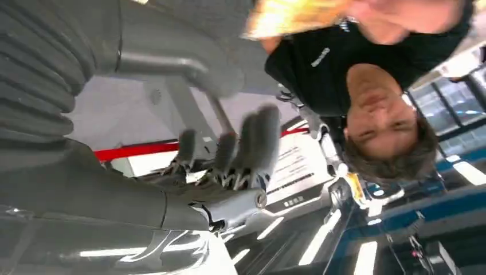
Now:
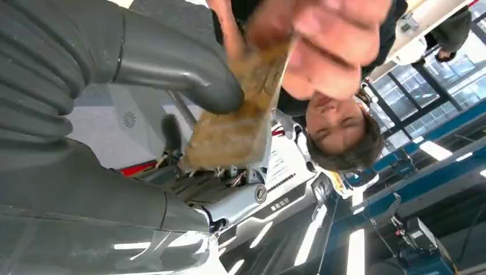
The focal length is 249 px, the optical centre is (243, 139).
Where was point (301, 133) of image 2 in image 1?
[327, 134]
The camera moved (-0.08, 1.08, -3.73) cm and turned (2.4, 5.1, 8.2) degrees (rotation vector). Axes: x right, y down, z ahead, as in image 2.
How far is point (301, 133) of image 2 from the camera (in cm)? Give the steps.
In image 1: (327, 134)
Lens distortion: small
Without the rotation = (327, 134) rotated by (-2.4, -5.1, -8.2) degrees = (302, 134)
Shift in x = 302 - 301 = 1 px, too small to triangulate
Depth ~ 178.2 cm
